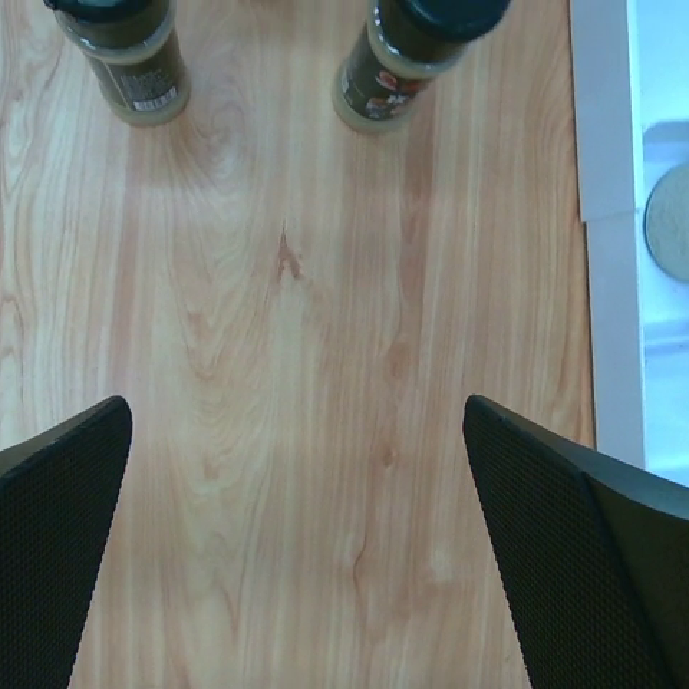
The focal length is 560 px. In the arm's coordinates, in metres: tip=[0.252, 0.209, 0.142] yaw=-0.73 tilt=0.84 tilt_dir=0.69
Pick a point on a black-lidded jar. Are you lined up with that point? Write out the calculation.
Black-lidded jar: pixel (127, 39)
Spot straight below the gripper: (255, 373)
Error right in the image: about -0.048 m
Error up in the image: about 0.115 m
Image right, in the arm's axes = (cos(yaw), sin(yaw)) = (cos(-0.73), sin(-0.73)) = (0.745, -0.667)
Image up, in the arm's axes = (-sin(yaw), cos(yaw)) = (0.667, 0.745)
Move = error right * image right + error up * image up = -0.048 * (0.745, -0.667) + 0.115 * (0.667, 0.745) = (0.041, 0.118) m
Target = tip + move = (0.252, 0.209) + (0.041, 0.118) = (0.293, 0.327) m
Length of the move = sqrt(0.041^2 + 0.118^2) = 0.125 m
Lined up (within 0.02 m)? 0.125 >= 0.02, so no
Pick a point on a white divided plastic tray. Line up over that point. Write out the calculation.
White divided plastic tray: pixel (669, 71)
Spot straight below the gripper: (255, 373)
Error right in the image: about 0.217 m
Error up in the image: about 0.157 m
Image right, in the arm's axes = (cos(yaw), sin(yaw)) = (cos(-0.73), sin(-0.73)) = (0.745, -0.667)
Image up, in the arm's axes = (-sin(yaw), cos(yaw)) = (0.667, 0.745)
Move = error right * image right + error up * image up = 0.217 * (0.745, -0.667) + 0.157 * (0.667, 0.745) = (0.266, -0.028) m
Target = tip + move = (0.252, 0.209) + (0.266, -0.028) = (0.518, 0.181) m
Length of the move = sqrt(0.266^2 + (-0.028)^2) = 0.267 m
Lined up already (within 0.02 m)? 0.267 >= 0.02, so no
